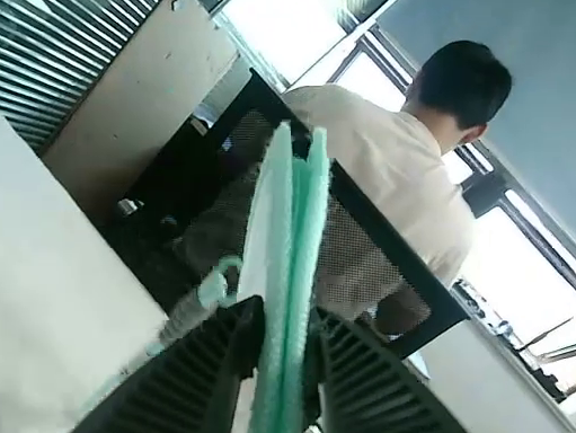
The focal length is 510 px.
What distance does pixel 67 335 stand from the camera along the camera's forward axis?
378mm

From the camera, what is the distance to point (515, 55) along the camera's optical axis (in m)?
1.893

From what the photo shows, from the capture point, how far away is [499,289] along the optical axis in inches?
80.82

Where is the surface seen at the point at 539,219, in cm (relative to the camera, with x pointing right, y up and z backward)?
(93.9, -1.1, -188.2)

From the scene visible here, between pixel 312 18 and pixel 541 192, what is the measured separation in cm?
104.4

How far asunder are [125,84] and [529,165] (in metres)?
1.452

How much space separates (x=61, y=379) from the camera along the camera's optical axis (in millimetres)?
341

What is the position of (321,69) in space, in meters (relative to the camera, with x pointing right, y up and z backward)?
(0.133, 0.578, -2.013)

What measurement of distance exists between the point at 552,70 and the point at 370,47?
68.1 cm

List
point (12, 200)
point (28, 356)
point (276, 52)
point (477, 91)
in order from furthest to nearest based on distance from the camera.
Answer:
point (276, 52) → point (477, 91) → point (12, 200) → point (28, 356)

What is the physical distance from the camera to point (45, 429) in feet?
0.990

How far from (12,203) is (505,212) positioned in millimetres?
1908

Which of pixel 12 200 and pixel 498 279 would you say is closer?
pixel 12 200

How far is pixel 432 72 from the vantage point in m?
0.911

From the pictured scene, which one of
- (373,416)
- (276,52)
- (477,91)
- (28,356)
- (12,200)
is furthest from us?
(276,52)

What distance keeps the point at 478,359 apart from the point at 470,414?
225mm

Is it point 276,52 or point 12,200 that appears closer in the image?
point 12,200

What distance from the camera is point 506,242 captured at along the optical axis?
2.049m

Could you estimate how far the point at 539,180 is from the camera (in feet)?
6.143

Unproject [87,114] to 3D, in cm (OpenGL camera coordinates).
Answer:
(-44.6, 22.7, -115.5)

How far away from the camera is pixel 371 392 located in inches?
3.71

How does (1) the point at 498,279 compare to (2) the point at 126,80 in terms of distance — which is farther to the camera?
(1) the point at 498,279

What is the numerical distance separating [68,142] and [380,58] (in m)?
1.293
